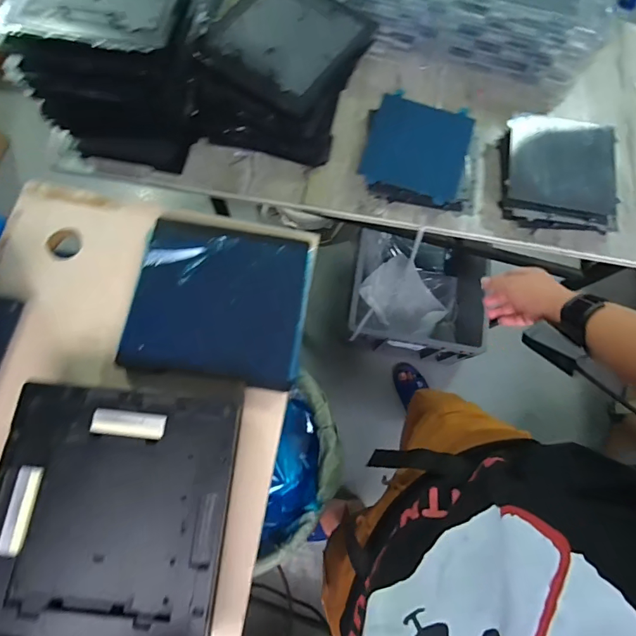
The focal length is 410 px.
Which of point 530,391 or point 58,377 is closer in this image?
point 58,377

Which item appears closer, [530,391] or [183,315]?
[183,315]

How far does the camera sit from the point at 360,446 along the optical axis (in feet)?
4.824

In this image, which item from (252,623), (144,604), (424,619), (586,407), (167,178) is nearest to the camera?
(424,619)

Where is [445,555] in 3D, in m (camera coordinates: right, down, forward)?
(0.102, 0.191, 0.346)

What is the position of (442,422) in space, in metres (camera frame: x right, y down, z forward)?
(0.216, 0.180, 0.729)

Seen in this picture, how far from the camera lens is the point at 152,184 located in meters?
0.800

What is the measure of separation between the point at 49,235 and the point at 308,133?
19.09 inches

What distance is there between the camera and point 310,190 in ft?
2.540

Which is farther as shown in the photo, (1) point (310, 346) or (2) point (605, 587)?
(1) point (310, 346)

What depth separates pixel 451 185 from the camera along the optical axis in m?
0.788

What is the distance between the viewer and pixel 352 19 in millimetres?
727

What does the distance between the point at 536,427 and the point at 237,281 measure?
142.9 centimetres

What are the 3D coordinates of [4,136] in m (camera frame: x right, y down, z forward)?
(-1.357, -0.786, 1.702)

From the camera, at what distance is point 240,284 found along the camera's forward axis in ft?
2.154

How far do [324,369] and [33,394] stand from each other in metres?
1.010

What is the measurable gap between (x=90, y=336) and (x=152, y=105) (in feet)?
1.313

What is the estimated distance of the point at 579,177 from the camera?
0.773 meters

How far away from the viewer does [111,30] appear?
0.560m

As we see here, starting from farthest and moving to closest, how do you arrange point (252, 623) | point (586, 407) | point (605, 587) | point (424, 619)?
point (586, 407) → point (252, 623) → point (424, 619) → point (605, 587)

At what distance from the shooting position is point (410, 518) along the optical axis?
0.406 m

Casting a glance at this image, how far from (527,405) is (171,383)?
1.470 m

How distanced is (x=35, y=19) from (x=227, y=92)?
0.286 metres
